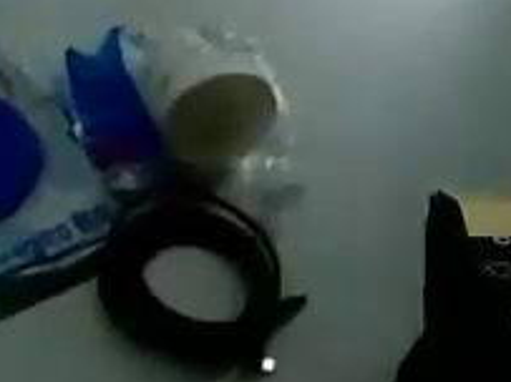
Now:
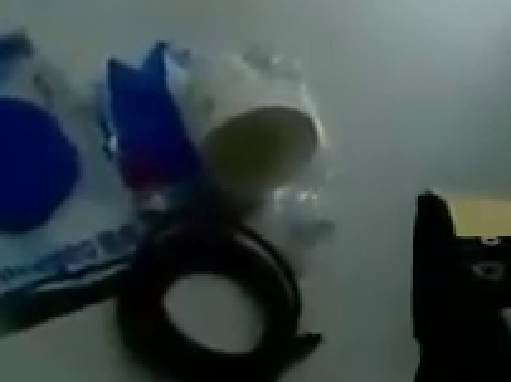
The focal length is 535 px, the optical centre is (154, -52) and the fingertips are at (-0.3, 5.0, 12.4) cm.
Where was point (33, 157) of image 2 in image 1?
[1, 147]
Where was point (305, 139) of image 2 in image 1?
[265, 106]
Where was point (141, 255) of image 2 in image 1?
[115, 233]
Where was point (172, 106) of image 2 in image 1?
[132, 87]
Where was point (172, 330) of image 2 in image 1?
[155, 303]
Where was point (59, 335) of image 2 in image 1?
[44, 317]
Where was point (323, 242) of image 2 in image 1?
[293, 205]
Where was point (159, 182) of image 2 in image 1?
[127, 161]
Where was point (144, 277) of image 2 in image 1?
[121, 254]
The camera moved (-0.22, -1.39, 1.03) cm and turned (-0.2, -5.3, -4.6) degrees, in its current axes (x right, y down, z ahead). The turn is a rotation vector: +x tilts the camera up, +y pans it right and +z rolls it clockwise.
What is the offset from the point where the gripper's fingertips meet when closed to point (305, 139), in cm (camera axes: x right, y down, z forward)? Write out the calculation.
In image 1: (265, 106)
Lens distortion: too large to triangulate
Depth ≈ 29.9 cm
Right of the camera ≈ 9.2 cm
Down from the camera ≈ 11.6 cm
Offset = (right, down, depth) − fingertips = (9.2, 11.6, 29.9) − (-0.3, 5.0, 12.4) = (9.5, 6.6, 17.5) cm
Between the fingers? no
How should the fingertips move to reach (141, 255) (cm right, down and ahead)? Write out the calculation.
In image 1: (115, 233)
Lens distortion: too large to triangulate
Depth ≈ 27.9 cm
Right of the camera ≈ -0.7 cm
Down from the camera ≈ 18.2 cm
Offset = (right, down, depth) − fingertips = (-0.7, 18.2, 27.9) − (-0.3, 5.0, 12.4) = (-0.4, 13.2, 15.5) cm
Between the fingers? no
